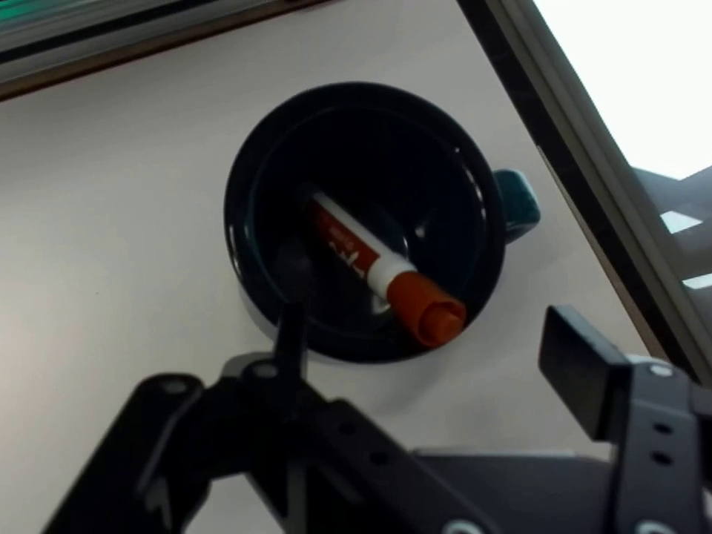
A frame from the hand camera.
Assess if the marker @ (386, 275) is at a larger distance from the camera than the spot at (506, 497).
yep
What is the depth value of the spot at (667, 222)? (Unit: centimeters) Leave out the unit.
111.5
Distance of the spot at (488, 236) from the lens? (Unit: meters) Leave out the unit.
0.218
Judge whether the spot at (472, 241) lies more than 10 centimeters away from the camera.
yep
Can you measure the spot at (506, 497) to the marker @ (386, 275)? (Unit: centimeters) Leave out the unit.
11.3
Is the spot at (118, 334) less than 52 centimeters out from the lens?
yep
